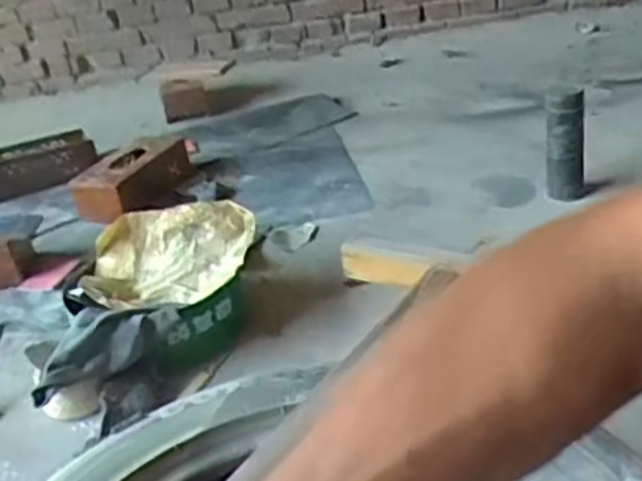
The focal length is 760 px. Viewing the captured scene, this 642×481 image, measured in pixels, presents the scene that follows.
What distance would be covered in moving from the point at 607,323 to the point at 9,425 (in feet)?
3.206

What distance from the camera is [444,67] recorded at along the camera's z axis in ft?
7.168

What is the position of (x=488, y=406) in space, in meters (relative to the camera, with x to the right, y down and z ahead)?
(0.063, 0.063, 0.286)

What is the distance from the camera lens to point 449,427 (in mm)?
288

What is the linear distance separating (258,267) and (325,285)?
19.2 centimetres

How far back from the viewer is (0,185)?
1.781 metres

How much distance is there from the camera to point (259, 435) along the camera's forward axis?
696 millimetres

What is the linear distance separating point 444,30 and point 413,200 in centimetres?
119.8

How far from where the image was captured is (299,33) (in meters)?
2.508

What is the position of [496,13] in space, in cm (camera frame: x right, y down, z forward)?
(58.6, -75.7, 252.0)

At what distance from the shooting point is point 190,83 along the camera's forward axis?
2.184m

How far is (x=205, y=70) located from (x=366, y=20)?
599 mm

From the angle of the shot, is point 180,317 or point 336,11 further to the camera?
point 336,11

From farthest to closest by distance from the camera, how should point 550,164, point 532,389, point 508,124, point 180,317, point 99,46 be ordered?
point 99,46 → point 508,124 → point 550,164 → point 180,317 → point 532,389

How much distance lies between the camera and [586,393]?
0.955 ft

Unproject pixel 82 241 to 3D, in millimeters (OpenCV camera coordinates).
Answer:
(-452, 1, 1467)

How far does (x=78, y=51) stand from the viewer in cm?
246.7

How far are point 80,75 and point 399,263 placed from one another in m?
1.973

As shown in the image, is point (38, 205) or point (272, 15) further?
point (272, 15)

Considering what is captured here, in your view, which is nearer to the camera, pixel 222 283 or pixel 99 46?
pixel 222 283

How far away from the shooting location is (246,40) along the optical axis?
2.492 metres

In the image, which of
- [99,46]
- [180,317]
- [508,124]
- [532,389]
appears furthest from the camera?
[99,46]

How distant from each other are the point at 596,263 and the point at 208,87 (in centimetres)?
203.7
